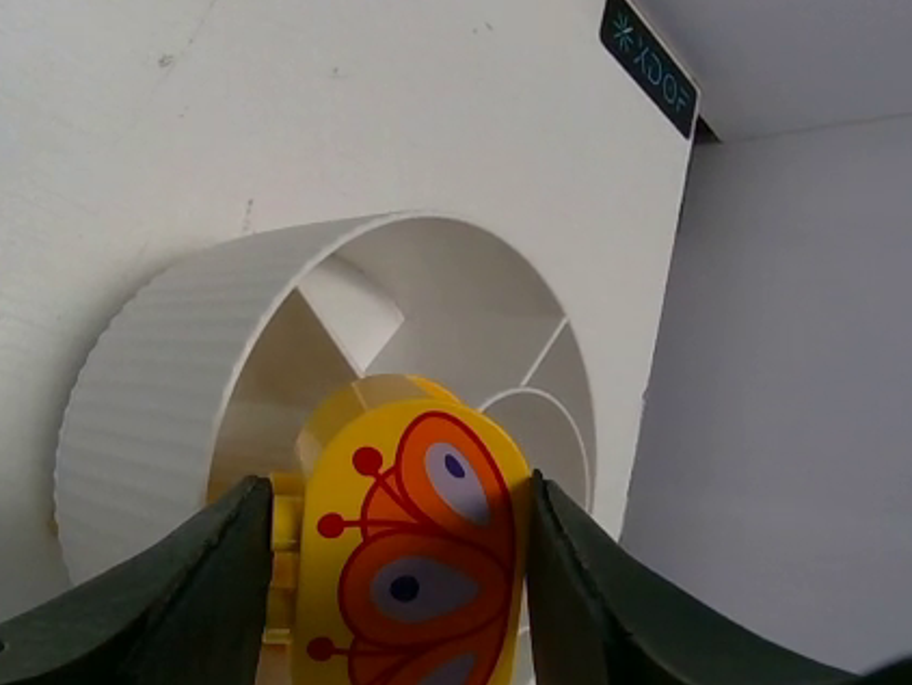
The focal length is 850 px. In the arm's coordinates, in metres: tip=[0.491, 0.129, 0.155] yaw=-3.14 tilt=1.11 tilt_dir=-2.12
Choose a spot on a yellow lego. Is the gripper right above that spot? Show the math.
Yellow lego: at (403, 588)
Where the gripper would land: (399, 497)
Offset right in the image ≈ -0.008 m
Offset up in the image ≈ -0.014 m
Image right, in the arm's axes = (cos(yaw), sin(yaw)) = (cos(-3.14), sin(-3.14)) = (-1.000, -0.002)
Image up, in the arm's axes = (-sin(yaw), cos(yaw)) = (0.002, -1.000)
Move = offset right × image right + offset up × image up = -0.008 × (-1.000, -0.002) + (-0.014) × (0.002, -1.000) = (0.008, 0.014) m
Target = tip + move = (0.491, 0.129) + (0.008, 0.014) = (0.499, 0.143) m
Length of the move = √(0.008² + 0.014²) = 0.016 m
Lined up (within 0.02 m)? 0.016 < 0.02, so yes
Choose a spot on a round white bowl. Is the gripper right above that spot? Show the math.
Round white bowl: at (154, 413)
Where the gripper would land: (399, 497)
Offset right in the image ≈ -0.012 m
Offset up in the image ≈ 0.013 m
Image right, in the arm's axes = (cos(yaw), sin(yaw)) = (cos(-3.14), sin(-3.14)) = (-1.000, -0.002)
Image up, in the arm's axes = (-sin(yaw), cos(yaw)) = (0.002, -1.000)
Move = offset right × image right + offset up × image up = -0.012 × (-1.000, -0.002) + 0.013 × (0.002, -1.000) = (0.012, -0.013) m
Target = tip + move = (0.491, 0.129) + (0.012, -0.013) = (0.503, 0.116) m
Length of the move = √(0.012² + (-0.013)²) = 0.018 m
Lined up (within 0.02 m)? 0.018 < 0.02, so yes
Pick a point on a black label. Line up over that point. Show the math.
Black label: at (651, 78)
Where the gripper would land: (399, 497)
Offset right in the image ≈ 0.324 m
Offset up in the image ≈ 0.194 m
Image right, in the arm's axes = (cos(yaw), sin(yaw)) = (cos(-3.14), sin(-3.14)) = (-1.000, -0.002)
Image up, in the arm's axes = (-sin(yaw), cos(yaw)) = (0.002, -1.000)
Move = offset right × image right + offset up × image up = 0.324 × (-1.000, -0.002) + 0.194 × (0.002, -1.000) = (-0.324, -0.195) m
Target = tip + move = (0.491, 0.129) + (-0.324, -0.195) = (0.167, -0.066) m
Length of the move = √((-0.324)² + (-0.195)²) = 0.378 m
Lined up to begin with (within 0.02 m)? 0.378 ≥ 0.02, so no
